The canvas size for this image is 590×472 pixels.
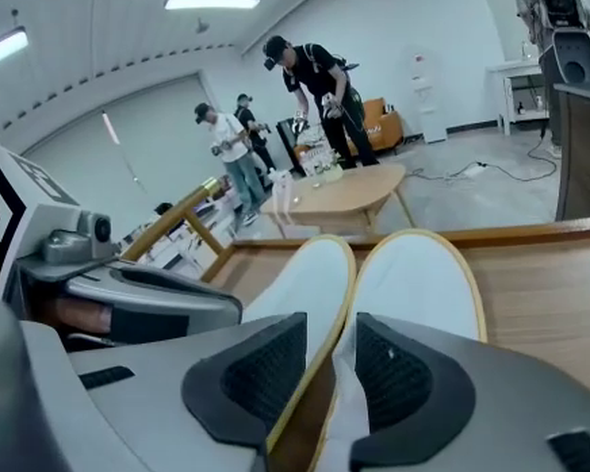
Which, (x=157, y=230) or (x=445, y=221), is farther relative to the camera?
(x=445, y=221)

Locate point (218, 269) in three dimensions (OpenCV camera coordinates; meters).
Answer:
(-0.147, 0.065, 0.392)

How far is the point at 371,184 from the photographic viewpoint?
886 mm

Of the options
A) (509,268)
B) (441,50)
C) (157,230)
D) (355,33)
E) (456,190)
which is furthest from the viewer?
(355,33)

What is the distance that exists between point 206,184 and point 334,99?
4.110ft

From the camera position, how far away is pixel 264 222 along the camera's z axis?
2.49m

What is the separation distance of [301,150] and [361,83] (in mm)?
1496

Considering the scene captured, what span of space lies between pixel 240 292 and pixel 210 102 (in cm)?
406.9

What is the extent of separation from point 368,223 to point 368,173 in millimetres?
330

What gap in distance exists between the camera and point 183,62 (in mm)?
2600

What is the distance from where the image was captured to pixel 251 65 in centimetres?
324.8

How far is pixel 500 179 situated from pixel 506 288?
1650mm

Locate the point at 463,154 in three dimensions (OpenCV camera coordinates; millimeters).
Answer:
(1644, -792, 1508)

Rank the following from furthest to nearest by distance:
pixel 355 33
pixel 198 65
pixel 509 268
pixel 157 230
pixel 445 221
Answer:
pixel 198 65
pixel 355 33
pixel 445 221
pixel 157 230
pixel 509 268

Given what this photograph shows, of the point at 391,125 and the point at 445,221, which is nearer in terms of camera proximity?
the point at 445,221

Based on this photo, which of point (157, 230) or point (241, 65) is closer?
point (157, 230)

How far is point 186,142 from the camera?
3118 millimetres

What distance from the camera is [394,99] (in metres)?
2.27

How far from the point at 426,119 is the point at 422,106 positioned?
0.18 metres

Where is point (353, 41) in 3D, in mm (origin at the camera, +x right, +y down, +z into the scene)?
(705, -2691, 2036)

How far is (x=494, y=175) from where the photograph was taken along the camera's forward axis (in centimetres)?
106.2

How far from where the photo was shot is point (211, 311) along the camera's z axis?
0.12 meters

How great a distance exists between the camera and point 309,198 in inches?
44.47
